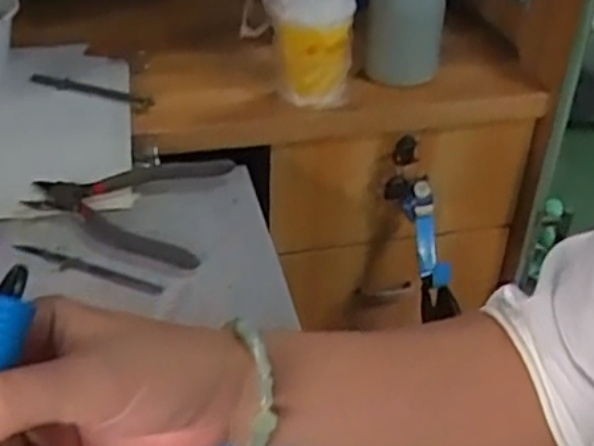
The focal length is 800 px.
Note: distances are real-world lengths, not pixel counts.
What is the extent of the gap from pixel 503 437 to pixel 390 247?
0.548 metres

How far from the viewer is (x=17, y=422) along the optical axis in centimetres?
26.9

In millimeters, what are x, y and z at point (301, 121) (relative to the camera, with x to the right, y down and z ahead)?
(5, -105, 822)

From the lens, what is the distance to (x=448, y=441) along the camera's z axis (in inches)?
15.46

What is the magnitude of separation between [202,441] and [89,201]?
0.396 meters

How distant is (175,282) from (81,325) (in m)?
0.300

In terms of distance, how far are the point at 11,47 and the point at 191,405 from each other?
29.90 inches

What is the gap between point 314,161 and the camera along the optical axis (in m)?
0.835

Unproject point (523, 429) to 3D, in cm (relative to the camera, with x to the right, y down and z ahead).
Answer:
(11.4, 10.4, 40.5)

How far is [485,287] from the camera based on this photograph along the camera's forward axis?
1.019 m

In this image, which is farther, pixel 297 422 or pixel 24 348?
pixel 297 422

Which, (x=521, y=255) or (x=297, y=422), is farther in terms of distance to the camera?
(x=521, y=255)

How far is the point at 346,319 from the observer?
1020mm

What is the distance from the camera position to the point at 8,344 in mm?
284

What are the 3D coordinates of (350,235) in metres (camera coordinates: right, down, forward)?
(0.062, 0.015, 0.927)

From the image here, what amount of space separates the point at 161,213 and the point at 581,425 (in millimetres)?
399

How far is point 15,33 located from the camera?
937 millimetres

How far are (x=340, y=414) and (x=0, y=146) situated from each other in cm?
61.6

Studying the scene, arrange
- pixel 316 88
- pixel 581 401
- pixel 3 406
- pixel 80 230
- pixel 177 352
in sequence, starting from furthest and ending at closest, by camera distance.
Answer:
pixel 316 88, pixel 80 230, pixel 581 401, pixel 177 352, pixel 3 406

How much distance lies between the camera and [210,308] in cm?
60.0

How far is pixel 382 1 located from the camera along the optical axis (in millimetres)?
795

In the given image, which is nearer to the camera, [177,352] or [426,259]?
[177,352]

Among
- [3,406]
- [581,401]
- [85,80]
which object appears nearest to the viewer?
[3,406]
